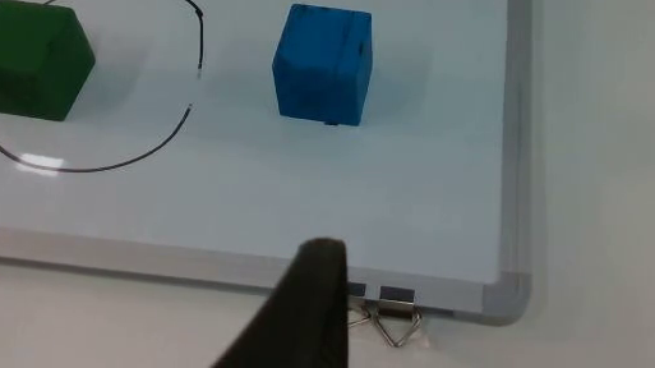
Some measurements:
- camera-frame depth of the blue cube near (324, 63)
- 43.2 centimetres from the camera.
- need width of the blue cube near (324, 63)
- Maybe 5.9 centimetres.
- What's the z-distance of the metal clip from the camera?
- 39.5 centimetres, roughly.
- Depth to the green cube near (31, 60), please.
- Close to 43.5 centimetres.
